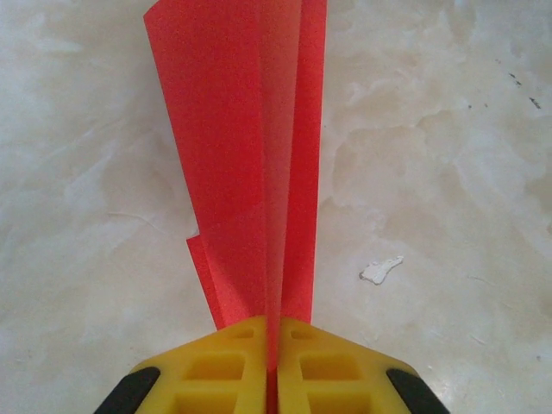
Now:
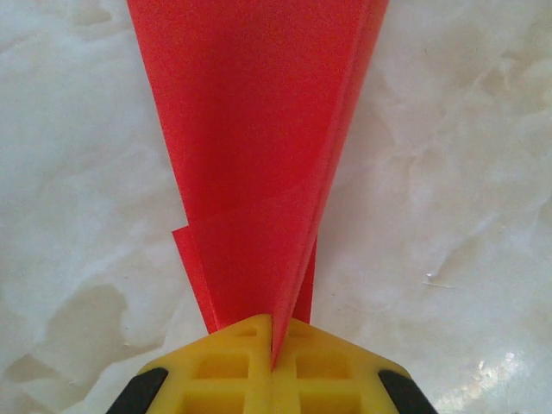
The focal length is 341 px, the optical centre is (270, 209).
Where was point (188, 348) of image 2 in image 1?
on the gripper
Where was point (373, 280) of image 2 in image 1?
[162, 327]
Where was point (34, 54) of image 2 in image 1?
out of view
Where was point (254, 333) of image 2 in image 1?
on the gripper
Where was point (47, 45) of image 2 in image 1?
out of view
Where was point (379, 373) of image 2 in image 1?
on the gripper
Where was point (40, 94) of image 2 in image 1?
out of view
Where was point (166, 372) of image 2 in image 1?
on the gripper
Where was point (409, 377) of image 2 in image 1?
on the gripper
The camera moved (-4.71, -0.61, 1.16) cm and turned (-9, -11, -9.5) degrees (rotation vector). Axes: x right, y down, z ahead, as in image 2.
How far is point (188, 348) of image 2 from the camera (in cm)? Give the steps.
Same point in image 1: it moves with the camera, so can't triangulate
Depth by eye ≈ 7.1 cm
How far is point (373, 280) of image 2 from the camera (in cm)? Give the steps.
Same point in image 1: (162, 327)
Lens distortion: small
Corrected for the turn = (162, 327) rotated by (9, 11, 9.5) degrees = (221, 254)
Disparity in x = 221 − 373 = -152 px
Pixels from centre = 221 − 270 = -49 px
Depth = (focal length × move right − pixels from centre × move ahead) ÷ disparity = (341 × (-4.71) − (-49) × 1.16) ÷ (-152) = (-1606.11 − (-56.84)) ÷ (-152) = -1549.27 ÷ (-152) = 10.2 cm
